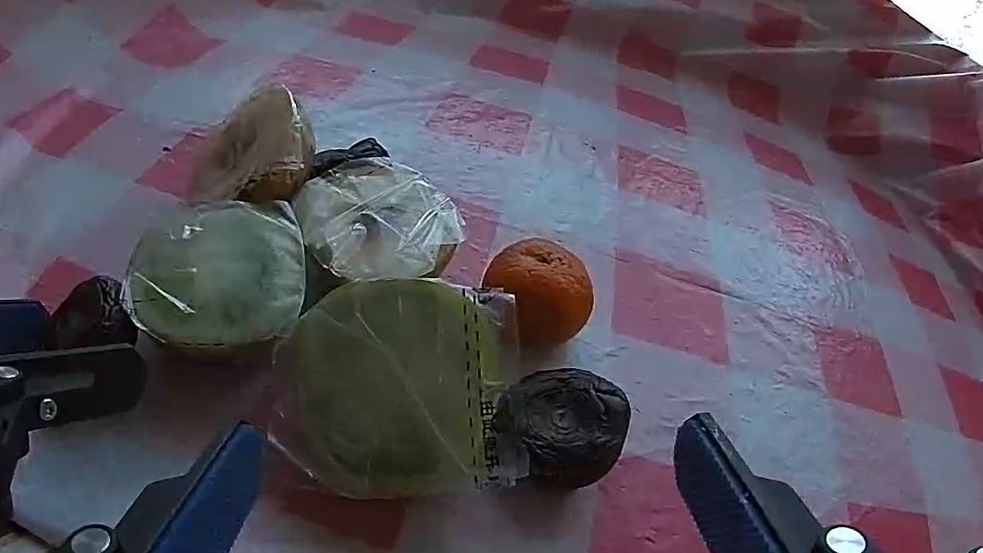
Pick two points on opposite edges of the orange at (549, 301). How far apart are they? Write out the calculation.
Real size ≈ 4.0 cm
Endpoints: (512, 243), (573, 337)
Size in the image = √((573 - 512)² + (337 - 243)²) = 112 px
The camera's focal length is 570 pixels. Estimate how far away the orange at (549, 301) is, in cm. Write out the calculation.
Depth = focal length × real size / size in the image = 570 × 4.0 / 112 = 20.4 cm
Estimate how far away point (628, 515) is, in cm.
16.6
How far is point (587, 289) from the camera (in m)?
0.199
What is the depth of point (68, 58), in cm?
28.5
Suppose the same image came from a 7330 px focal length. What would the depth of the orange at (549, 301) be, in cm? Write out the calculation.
Depth = focal length × real size / size in the image = 7330 × 4.0 / 112 = 261.8 cm
